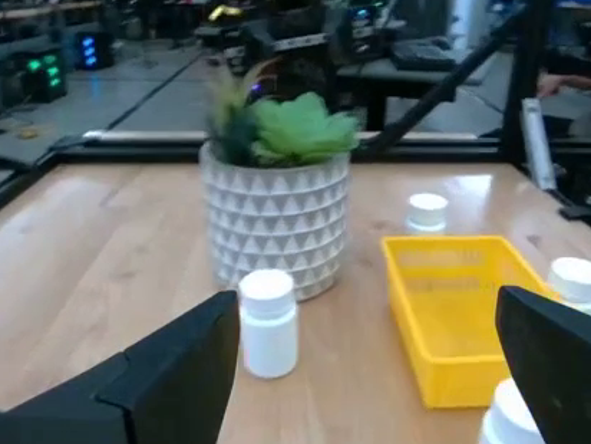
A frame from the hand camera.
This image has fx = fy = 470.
1. From the camera's point of view, which way should the gripper move to reach the stored bottle seen at (578, 276), right or left?
Right.
2. If the robot pushed the stored bottle seen at (578, 276) sideways toward the white bottle seen at (266, 288), would it push to the left or right, as seen by the camera?
Left.
